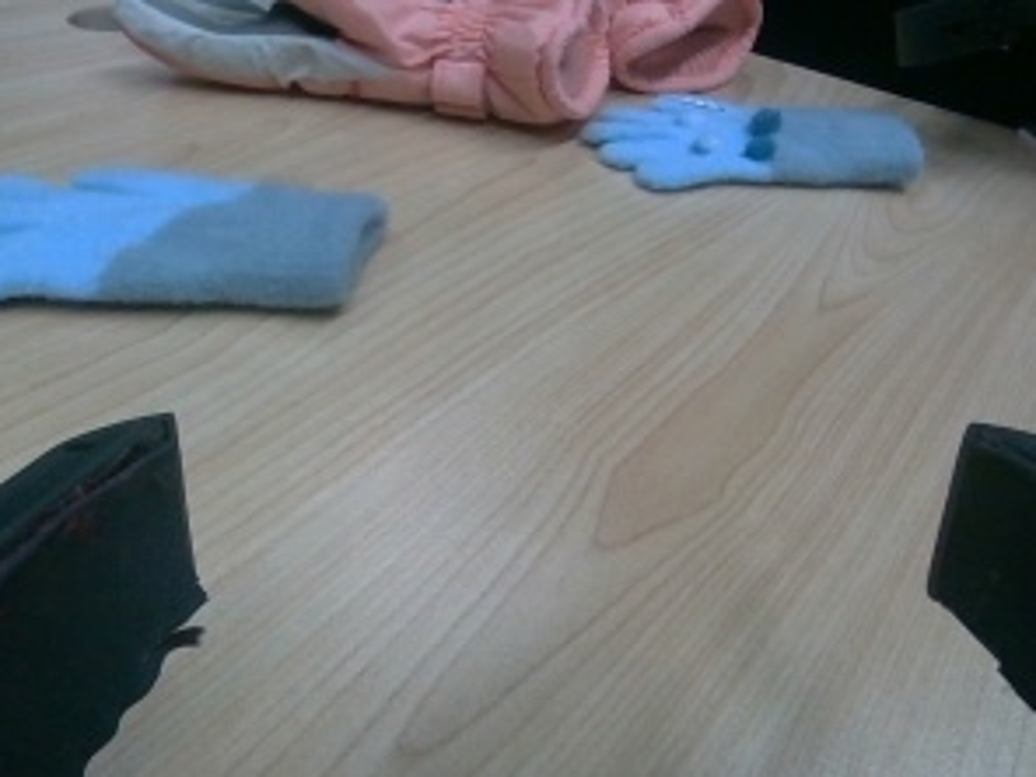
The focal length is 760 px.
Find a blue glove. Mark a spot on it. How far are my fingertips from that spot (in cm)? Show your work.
Where the fingertips would meet: pixel (554, 471), depth ≈ 11.4 cm
Blue glove: pixel (694, 141), depth ≈ 31.4 cm
Forward = object depth − fingertip depth = 31.4 − 11.4 = 20.0 cm
Right of the fingertips ≈ 7.5 cm
Down from the fingertips ≈ -12.3 cm
Total distance = √(forward² + right² + down²) = √(20.0² + 7.5² + (-12.3)²) = 24.6 cm
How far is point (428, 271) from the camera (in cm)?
23.6
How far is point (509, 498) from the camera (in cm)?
16.7
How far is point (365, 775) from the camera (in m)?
0.120
